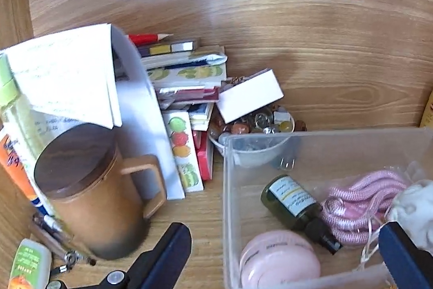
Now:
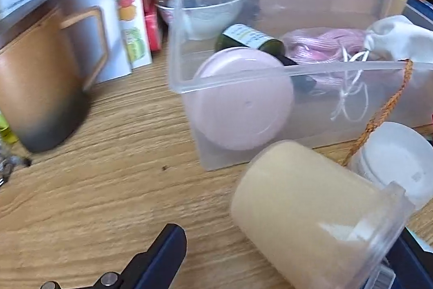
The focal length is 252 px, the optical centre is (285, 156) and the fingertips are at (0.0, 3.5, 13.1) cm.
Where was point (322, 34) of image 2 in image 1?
[357, 183]
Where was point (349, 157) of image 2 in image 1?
out of view
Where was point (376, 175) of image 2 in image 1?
out of view
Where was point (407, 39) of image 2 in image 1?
[426, 221]
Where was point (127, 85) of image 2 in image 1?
[182, 212]
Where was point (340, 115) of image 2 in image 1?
[358, 280]
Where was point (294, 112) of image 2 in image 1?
[319, 281]
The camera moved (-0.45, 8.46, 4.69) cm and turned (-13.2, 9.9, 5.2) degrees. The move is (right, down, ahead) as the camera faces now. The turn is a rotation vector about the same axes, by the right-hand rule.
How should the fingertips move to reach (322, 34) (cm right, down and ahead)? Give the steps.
Match in image 1: (357, 183)
Lens distortion: too large to triangulate
Estimated depth ≈ 23.7 cm
Right of the camera ≈ 3.9 cm
Down from the camera ≈ -12.6 cm
Offset = (right, down, depth) - fingertips = (3.9, -12.6, 23.7) - (0.0, 3.5, 13.1) = (3.9, -16.1, 10.6) cm
Between the fingers? no
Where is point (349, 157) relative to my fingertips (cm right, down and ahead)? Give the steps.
Match in image 1: out of view, so can't triangulate
Estimated depth ≈ 16.1 cm
Right of the camera = (x - centre x) · depth / focal length = (349 - 285) · 16.1 / 252 = 4.1 cm
Down from the camera = (y - centre y) · depth / focal length = (157 - 156) · 16.1 / 252 = 0.1 cm
Offset = (right, down, depth) - fingertips = (4.1, 0.1, 16.1) - (0.0, 3.5, 13.1) = (4.1, -3.4, 3.0) cm
Between the fingers? no
